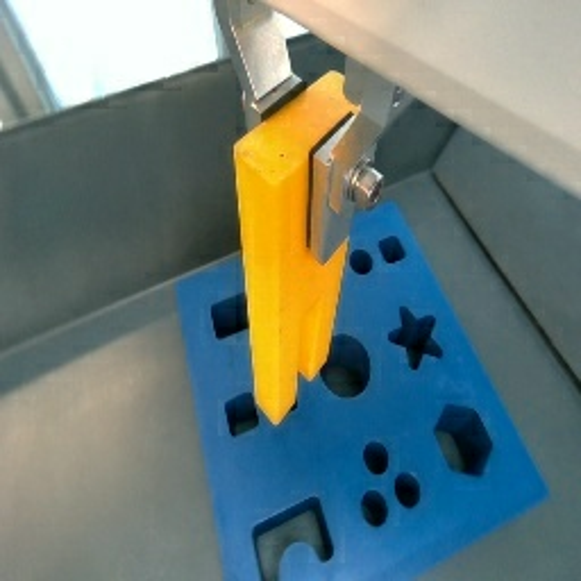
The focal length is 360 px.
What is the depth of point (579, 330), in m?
0.331
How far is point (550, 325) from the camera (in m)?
0.347
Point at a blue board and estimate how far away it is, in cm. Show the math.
Position in the image: (402, 452)
Opposite edges: (204, 457), (479, 364)
Span in pixels = √((479 - 204)² + (457 - 364)²) = 290 px
Actual span ≈ 22.7 cm
Distance from the camera = focal length · actual span / span in pixels = 360 · 22.7 / 290 = 28.2 cm
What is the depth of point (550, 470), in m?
0.303
